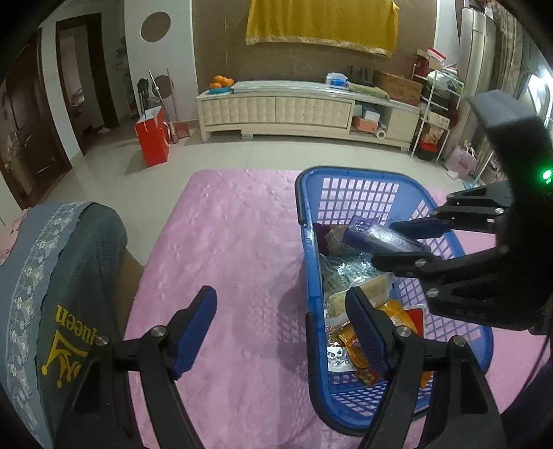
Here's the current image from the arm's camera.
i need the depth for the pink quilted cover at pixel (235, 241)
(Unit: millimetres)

328

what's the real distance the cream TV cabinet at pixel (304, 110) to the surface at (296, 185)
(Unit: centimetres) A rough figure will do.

137

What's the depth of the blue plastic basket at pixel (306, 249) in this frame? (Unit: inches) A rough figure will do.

7

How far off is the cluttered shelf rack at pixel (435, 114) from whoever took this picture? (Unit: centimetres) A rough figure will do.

112

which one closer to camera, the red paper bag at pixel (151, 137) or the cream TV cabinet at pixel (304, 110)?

red paper bag

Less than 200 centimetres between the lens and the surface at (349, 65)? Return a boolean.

True

